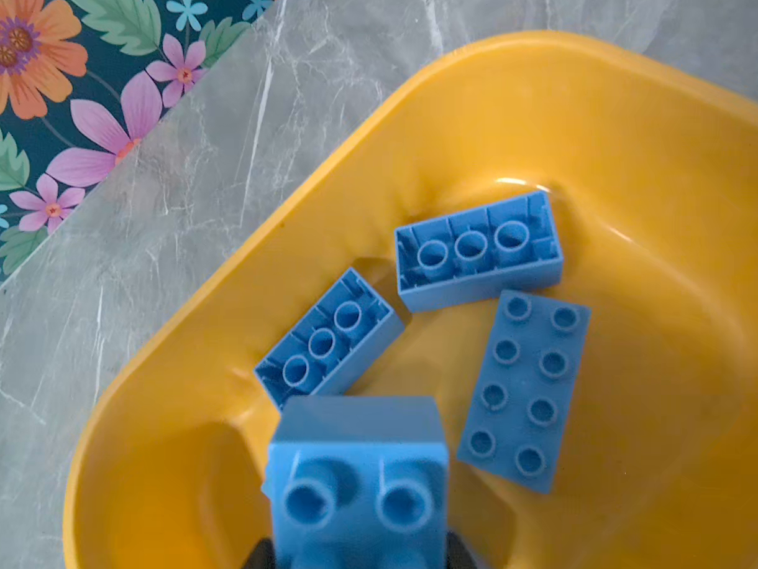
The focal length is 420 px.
Which vertical edge of the picture, right or left, is furthest from the bricks?

Left.

Would moving the blue brick at (361, 467) leftward in the camera view bring it horizontally closer to the bricks?

No.

If a hand at the photo's centre retreats from the yellow tub at (694, 183), does it go left or right?

Left.

A shout from the camera bounces off each object. Which of the blue brick at (361, 467) or the bricks sends its echo back slower?

The bricks.

Sorting objects by depth in ascending order, with depth measured from the camera, which comes last, the blue brick at (361, 467) or the bricks?

The bricks.

